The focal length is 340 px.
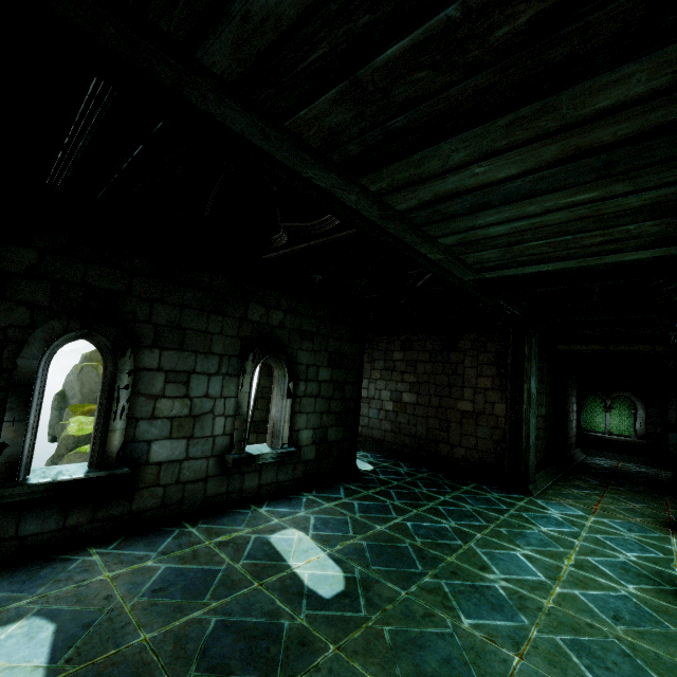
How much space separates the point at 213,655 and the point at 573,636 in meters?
3.68

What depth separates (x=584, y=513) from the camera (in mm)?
7430

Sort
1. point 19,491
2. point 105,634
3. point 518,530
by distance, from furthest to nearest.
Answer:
1. point 518,530
2. point 19,491
3. point 105,634

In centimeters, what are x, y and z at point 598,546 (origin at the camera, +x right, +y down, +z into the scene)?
(448, 359, 584)

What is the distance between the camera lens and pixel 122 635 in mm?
3111

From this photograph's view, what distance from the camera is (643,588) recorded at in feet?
15.2

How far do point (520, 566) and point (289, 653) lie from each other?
3667 mm

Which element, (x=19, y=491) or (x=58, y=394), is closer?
(x=19, y=491)

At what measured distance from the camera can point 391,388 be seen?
11.9 m

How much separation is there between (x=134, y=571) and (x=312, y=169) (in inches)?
196

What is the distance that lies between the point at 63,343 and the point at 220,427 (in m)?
2.67

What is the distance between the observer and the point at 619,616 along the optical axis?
400 centimetres

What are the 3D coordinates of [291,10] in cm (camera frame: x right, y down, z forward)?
(-24, -168, 173)

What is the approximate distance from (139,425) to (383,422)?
27.7 ft

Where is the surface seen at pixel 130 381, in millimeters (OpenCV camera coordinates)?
(-3080, 635, 5016)

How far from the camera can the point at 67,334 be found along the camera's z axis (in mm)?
4418

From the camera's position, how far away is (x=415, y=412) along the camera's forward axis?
11.2 metres

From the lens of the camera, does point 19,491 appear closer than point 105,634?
No

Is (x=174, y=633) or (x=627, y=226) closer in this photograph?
(x=174, y=633)

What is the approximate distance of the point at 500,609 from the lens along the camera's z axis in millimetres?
3936

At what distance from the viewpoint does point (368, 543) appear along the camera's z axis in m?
5.25

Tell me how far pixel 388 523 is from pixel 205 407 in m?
3.83

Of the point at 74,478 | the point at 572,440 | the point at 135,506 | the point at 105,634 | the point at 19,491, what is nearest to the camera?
the point at 105,634
